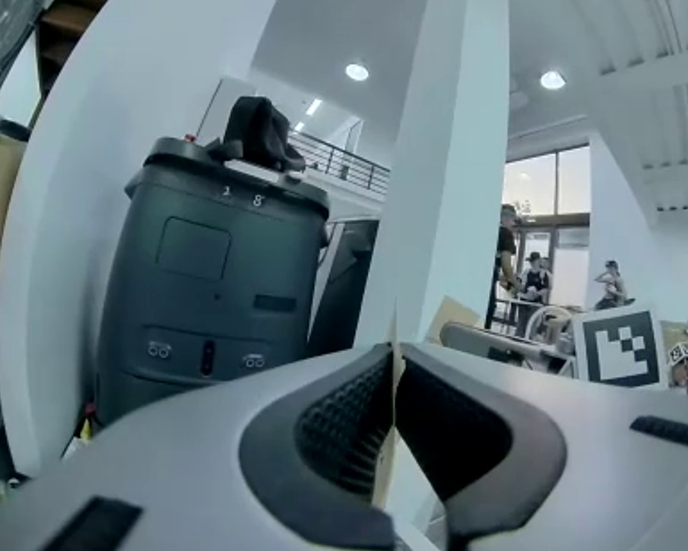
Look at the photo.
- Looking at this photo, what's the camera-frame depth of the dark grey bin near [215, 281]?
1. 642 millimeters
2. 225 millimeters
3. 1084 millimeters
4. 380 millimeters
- 1
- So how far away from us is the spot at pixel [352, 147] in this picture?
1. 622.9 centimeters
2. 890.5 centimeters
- 1
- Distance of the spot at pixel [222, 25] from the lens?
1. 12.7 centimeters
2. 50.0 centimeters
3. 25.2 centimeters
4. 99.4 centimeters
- 4
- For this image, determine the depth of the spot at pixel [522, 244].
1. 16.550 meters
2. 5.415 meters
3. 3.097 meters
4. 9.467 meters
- 2
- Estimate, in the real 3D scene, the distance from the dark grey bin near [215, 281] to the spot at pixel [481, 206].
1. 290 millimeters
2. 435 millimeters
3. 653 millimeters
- 3
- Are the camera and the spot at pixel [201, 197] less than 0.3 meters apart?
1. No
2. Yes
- 1
